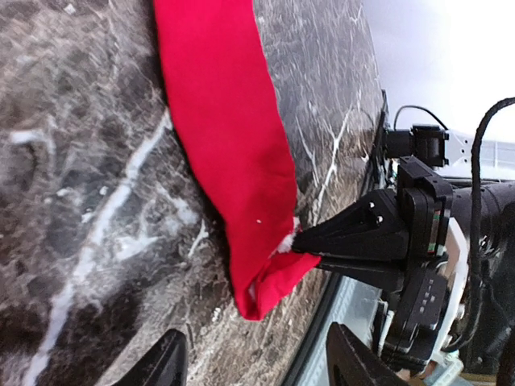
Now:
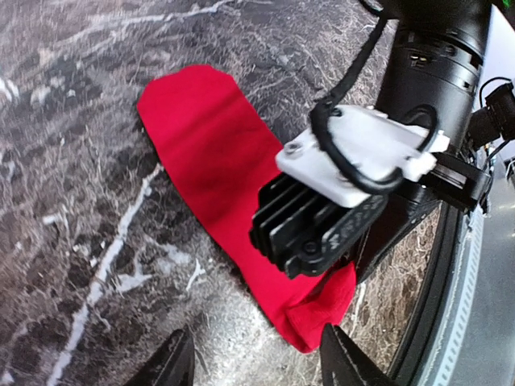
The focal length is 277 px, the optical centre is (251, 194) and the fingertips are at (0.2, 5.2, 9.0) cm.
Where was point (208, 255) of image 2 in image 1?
[213, 217]
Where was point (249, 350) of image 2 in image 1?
[227, 318]
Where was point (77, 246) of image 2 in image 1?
[65, 191]
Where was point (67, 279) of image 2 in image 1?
[44, 243]
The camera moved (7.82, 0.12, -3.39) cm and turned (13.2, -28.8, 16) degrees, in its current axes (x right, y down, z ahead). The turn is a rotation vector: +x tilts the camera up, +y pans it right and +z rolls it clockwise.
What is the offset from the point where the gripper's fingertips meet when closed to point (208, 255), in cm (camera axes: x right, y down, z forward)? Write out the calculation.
In image 1: (213, 217)
Lens distortion: small
Corrected for the turn = (213, 217) rotated by (-13.2, 28.8, -16) degrees = (377, 278)
Disparity in x = 377 - 208 = 169 px
Pixels from centre = 377 - 251 = 126 px
Depth = (focal length · move right - pixels from centre · move ahead) / disparity = (277 · 7.82 - 126 · (-3.39)) / 169 = (2166.14 - (-427.14)) / 169 = 2593.28 / 169 = 15.3 cm
Right of the camera = (x - centre x) · depth / focal length = (208 - 251) · 15.3 / 277 = -2.4 cm
Down from the camera = (y - centre y) · depth / focal length = (255 - 194) · 15.3 / 277 = 3.4 cm
From the fingertips = (right, down, depth) - fingertips = (-2.4, 3.4, 15.3) - (0.2, 5.2, 9.0) = (-2.6, -1.8, 6.3) cm
Between the fingers? no
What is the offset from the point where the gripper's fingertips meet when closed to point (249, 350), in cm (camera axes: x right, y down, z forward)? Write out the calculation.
In image 1: (227, 318)
Lens distortion: large, but it has little effect on this depth
Corrected for the turn = (227, 318) rotated by (-13.2, 28.8, -16) degrees = (440, 410)
Disparity in x = 440 - 249 = 191 px
Pixels from centre = 440 - 251 = 189 px
Depth = (focal length · move right - pixels from centre · move ahead) / disparity = (277 · 7.82 - 189 · (-3.39)) / 191 = (2166.14 - (-640.71)) / 191 = 2806.85 / 191 = 14.7 cm
Right of the camera ≈ -0.1 cm
Down from the camera ≈ 9.2 cm
From the fingertips = (right, down, depth) - fingertips = (-0.1, 9.2, 14.7) - (0.2, 5.2, 9.0) = (-0.3, 4.0, 5.7) cm
Between the fingers? no
